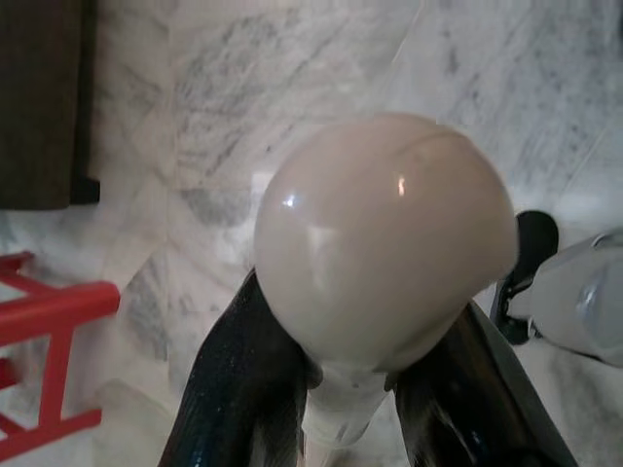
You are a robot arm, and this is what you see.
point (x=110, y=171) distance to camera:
88.0 centimetres
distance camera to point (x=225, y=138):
76.4 centimetres
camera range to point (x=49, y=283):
96.3 centimetres
